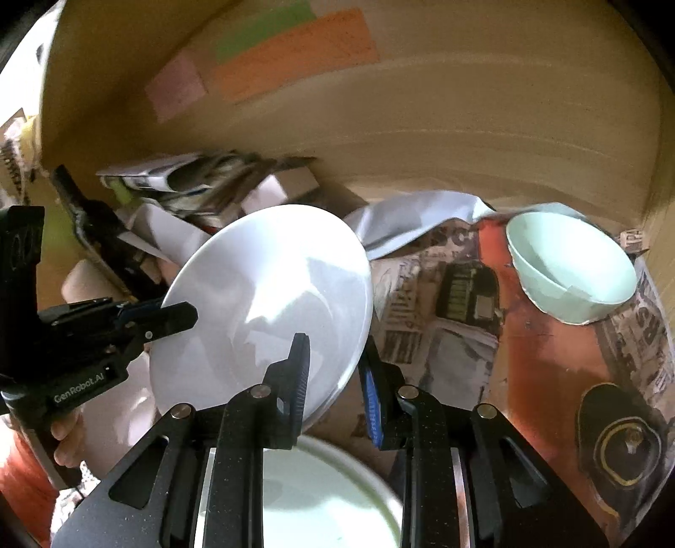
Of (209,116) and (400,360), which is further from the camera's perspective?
(209,116)

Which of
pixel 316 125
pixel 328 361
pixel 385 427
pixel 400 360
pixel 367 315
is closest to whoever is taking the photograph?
pixel 385 427

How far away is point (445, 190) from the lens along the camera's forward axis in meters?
0.254

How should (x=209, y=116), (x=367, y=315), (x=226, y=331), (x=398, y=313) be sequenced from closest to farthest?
(x=367, y=315)
(x=226, y=331)
(x=398, y=313)
(x=209, y=116)

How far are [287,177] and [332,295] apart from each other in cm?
18.9

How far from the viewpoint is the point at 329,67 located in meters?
0.205

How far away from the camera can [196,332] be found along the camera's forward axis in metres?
0.163

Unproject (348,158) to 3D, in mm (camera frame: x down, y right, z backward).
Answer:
(-143, 26, -287)

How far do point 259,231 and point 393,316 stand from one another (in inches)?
5.47

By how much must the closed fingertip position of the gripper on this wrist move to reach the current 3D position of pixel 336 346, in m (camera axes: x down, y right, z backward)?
(0.001, 0.004, -0.010)

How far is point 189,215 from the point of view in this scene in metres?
0.301

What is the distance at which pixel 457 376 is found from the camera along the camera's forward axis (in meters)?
0.172

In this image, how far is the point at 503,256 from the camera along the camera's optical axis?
0.230 meters

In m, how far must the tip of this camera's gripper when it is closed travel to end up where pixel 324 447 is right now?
0.070

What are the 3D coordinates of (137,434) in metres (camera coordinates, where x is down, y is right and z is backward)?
(0.178, -0.215, -0.197)

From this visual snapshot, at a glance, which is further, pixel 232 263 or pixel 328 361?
pixel 232 263

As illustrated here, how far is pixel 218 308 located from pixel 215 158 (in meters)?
0.261

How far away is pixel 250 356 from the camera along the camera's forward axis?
15.9cm

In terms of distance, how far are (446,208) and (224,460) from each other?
11.63 inches

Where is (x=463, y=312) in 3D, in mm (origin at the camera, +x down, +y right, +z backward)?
(30, 120, -204)

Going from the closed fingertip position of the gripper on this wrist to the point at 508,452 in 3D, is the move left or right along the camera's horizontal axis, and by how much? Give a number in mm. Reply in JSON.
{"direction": "right", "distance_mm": 50}

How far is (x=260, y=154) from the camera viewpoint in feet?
1.089

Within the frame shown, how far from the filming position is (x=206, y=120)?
1.028ft

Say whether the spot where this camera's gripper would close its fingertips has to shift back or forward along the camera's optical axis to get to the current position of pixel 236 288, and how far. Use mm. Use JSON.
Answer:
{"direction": "forward", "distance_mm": 47}

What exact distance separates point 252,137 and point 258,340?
0.286m

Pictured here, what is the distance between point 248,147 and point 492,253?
345 mm

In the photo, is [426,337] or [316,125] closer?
[426,337]
